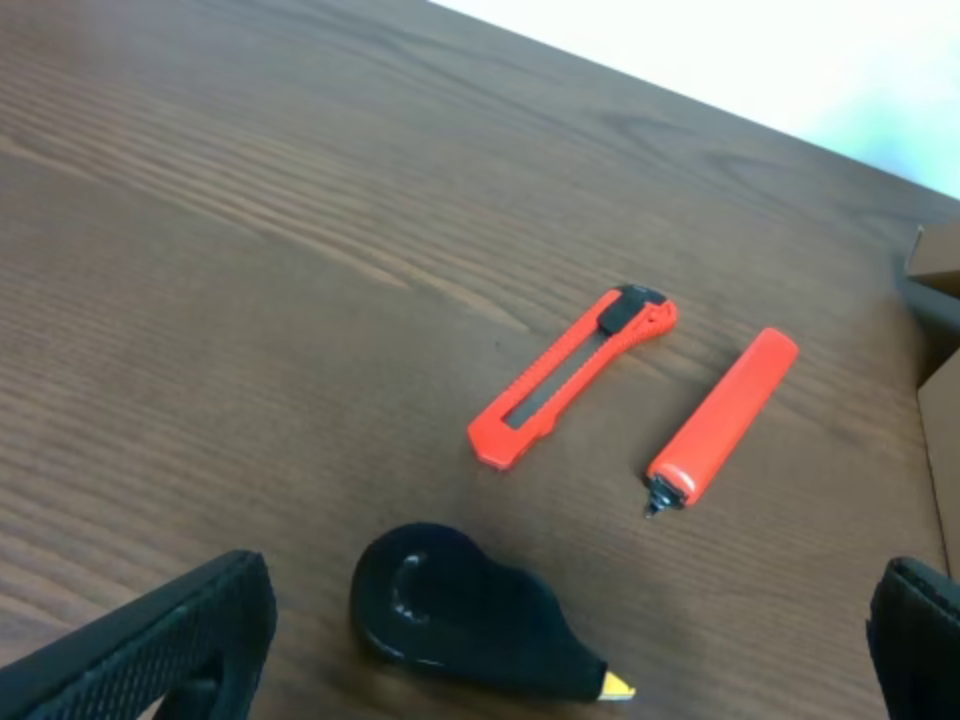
With pixel columns counted from the left edge, is the red marker at [691, 459]'s column minus the centre column positive or negative?
Positive.
A scanner reads this picture one horizontal line at a time, beginning with the bottom line. Which of the red marker at [691, 459] or the red cutter at [633, 313] does it reach first?
The red marker.
